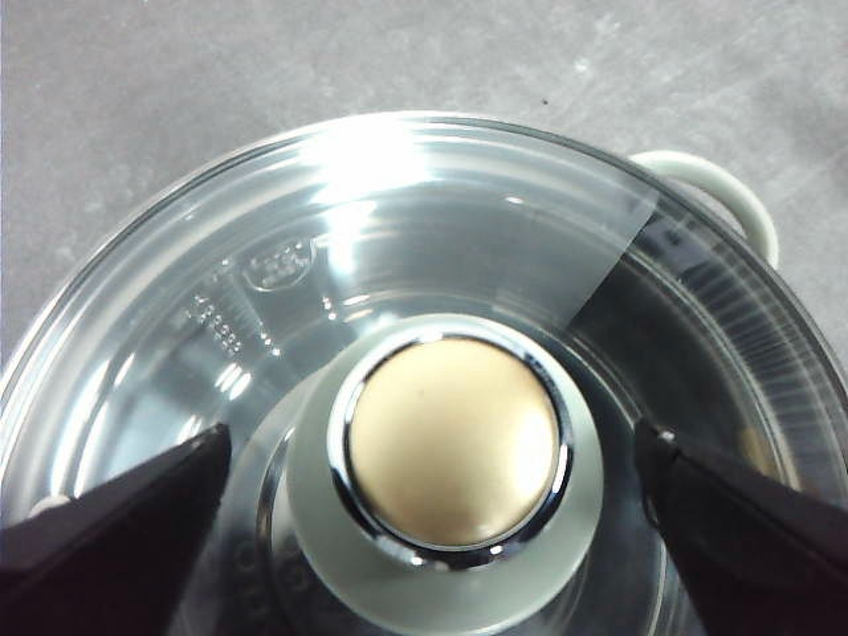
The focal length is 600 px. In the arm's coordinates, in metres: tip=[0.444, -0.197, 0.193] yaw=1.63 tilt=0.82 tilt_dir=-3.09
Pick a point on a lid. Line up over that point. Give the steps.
Lid: at (269, 277)
Spot straight below the gripper: (433, 440)
Offset right in the picture ≈ -0.056 m
Offset up in the picture ≈ 0.070 m
Picture right, in the arm's axes = (cos(yaw), sin(yaw)) = (cos(1.63), sin(1.63)) = (-0.059, 0.998)
Picture up, in the arm's axes = (-sin(yaw), cos(yaw)) = (-0.998, -0.059)
Move = offset right × picture right + offset up × picture up = -0.056 × (-0.059, 0.998) + 0.070 × (-0.998, -0.059) = (-0.067, -0.060) m
New position = tip + move = (0.444, -0.197) + (-0.067, -0.060) = (0.377, -0.257) m
Distance to move = √((-0.067)² + (-0.060)²) = 0.090 m
Already lined up (within 0.02 m)? 0.090 ≥ 0.02, so no
